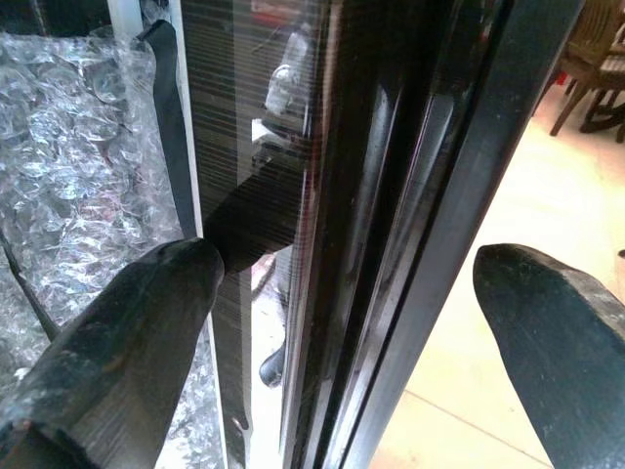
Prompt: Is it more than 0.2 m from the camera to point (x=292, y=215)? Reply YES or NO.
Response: NO.

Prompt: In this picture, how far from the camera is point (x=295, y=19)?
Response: 0.06 m.

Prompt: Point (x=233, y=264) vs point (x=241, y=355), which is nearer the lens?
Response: Point (x=233, y=264).

